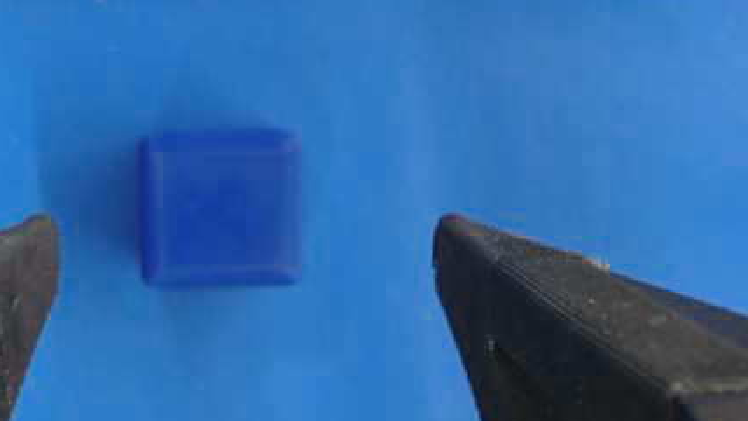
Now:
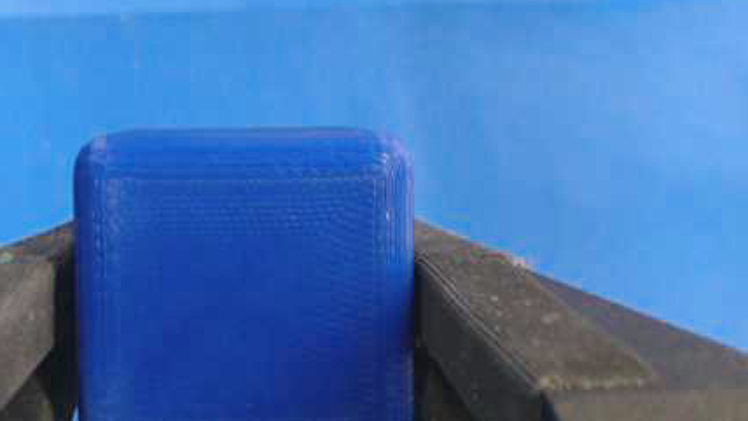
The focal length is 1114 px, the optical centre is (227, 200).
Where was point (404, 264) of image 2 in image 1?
moved
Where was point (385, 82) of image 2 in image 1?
[395, 70]
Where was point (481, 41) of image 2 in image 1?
[504, 22]
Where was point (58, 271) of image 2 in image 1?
on the gripper
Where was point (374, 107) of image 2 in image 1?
[383, 98]
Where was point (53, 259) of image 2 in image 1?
on the gripper
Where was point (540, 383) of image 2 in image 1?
on the gripper
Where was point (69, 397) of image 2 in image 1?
on the gripper
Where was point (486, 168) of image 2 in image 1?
[507, 165]
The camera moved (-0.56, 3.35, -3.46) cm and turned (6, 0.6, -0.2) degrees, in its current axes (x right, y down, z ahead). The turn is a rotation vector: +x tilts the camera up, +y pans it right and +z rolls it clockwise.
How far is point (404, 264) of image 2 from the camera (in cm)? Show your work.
Match in image 1: it moved, so can't triangulate
Depth by eye ≈ 13.9 cm
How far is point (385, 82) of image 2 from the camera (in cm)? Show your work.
Match in image 1: (395, 70)
Lens distortion: small
Without the rotation = (395, 70) rotated by (-6, -0.6, 0.2) degrees = (382, 188)
Disparity in y = 188 - 82 = 106 px
Pixels from centre = 188 - 200 = -12 px
Depth = (focal length * move down - pixels from centre * move ahead) / disparity = (1114 * 3.35 - (-12) * (-3.46)) / 106 = (3731.9 - 41.52) / 106 = 3690.38 / 106 = 34.8 cm
